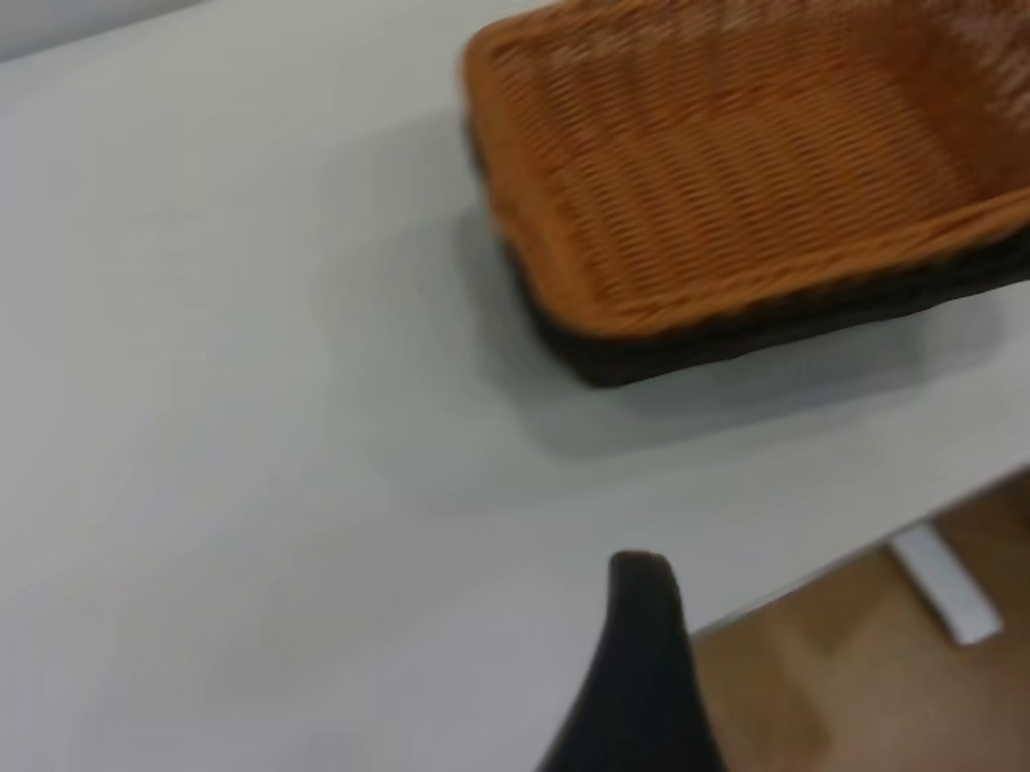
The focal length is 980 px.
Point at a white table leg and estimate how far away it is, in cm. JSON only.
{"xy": [947, 584], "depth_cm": 146.1}
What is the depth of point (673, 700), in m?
0.091
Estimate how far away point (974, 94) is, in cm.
56.4
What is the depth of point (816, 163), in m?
0.586
